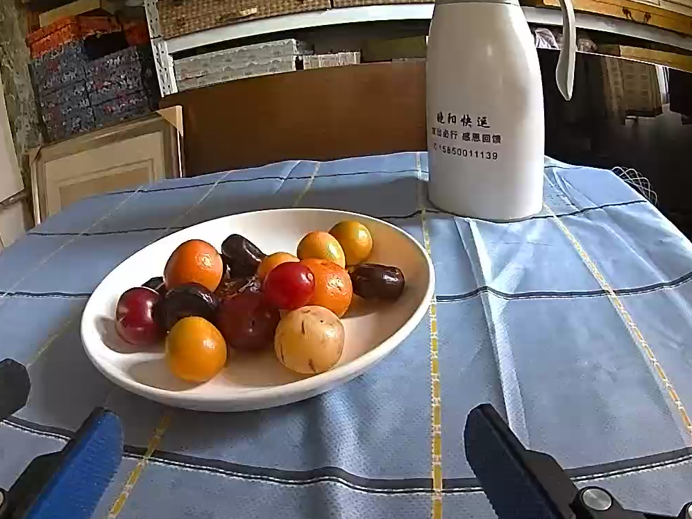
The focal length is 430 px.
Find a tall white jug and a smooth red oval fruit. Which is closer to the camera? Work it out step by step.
Tall white jug: at (483, 62), depth ≈ 35.8 cm
Smooth red oval fruit: at (290, 284), depth ≈ 26.0 cm
Compare the depths: 26.0 < 35.8
Closer to the camera: smooth red oval fruit
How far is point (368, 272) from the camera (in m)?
0.29
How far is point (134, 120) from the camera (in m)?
1.27
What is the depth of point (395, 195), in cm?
51.8
